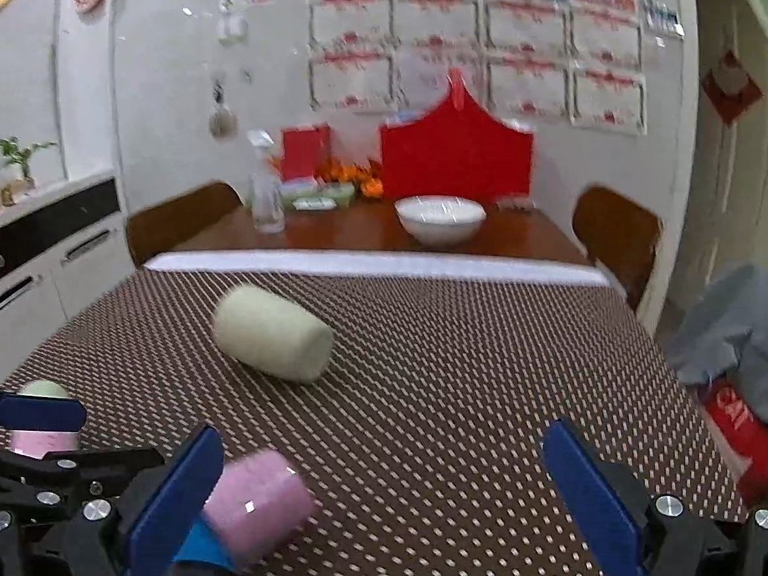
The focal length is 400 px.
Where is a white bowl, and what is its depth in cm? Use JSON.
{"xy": [440, 222], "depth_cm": 68.9}
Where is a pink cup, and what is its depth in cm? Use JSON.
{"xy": [259, 501], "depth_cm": 21.2}
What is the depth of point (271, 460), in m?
0.237
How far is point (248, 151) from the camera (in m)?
1.245
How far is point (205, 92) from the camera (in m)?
1.151
